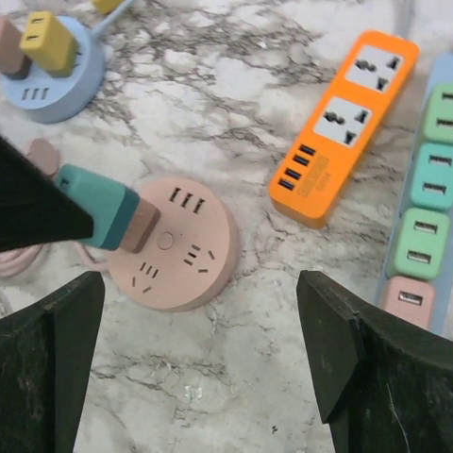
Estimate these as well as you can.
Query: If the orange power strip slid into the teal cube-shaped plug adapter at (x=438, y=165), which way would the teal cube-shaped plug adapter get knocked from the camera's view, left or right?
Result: Right.
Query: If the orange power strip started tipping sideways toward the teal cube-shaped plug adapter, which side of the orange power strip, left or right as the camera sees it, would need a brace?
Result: Right.
